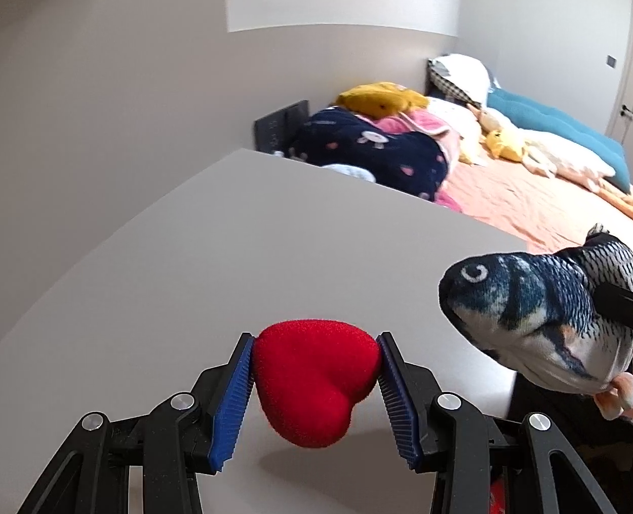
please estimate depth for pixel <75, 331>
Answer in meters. 0.251 m
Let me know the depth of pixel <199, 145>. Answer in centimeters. 44.9 cm
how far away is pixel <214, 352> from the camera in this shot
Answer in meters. 0.248 m
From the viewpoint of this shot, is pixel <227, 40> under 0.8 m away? yes
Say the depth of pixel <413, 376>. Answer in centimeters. 8.6 cm
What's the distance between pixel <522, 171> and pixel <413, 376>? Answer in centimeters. 139.9 cm
